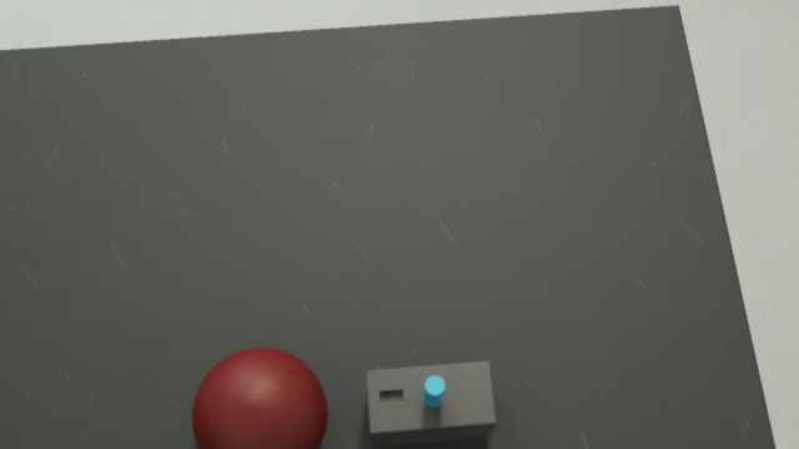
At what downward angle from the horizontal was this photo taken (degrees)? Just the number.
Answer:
69
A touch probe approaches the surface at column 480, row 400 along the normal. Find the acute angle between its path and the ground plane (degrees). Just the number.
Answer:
90
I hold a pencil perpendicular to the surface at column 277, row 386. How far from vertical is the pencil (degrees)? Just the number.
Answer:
26
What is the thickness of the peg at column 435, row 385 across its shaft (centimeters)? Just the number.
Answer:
0.9
